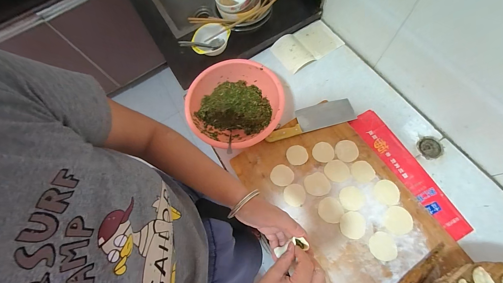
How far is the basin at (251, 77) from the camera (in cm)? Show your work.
Edge pixels: (184, 104), (285, 104)
Physical span ≈ 32.1 cm
Span in the image = 285 - 184 = 101 px
Focal length ≈ 220 px
Distance = focal length · physical span / span in the image = 220 · 32.1 / 101 = 69.9 cm
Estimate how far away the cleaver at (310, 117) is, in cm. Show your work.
Edge pixels: (264, 139), (355, 114)
Physical span ≈ 29.3 cm
Span in the image = √((355 - 264)² + (139 - 114)²) = 94 px
Distance = focal length · physical span / span in the image = 220 · 29.3 / 94 = 68.6 cm
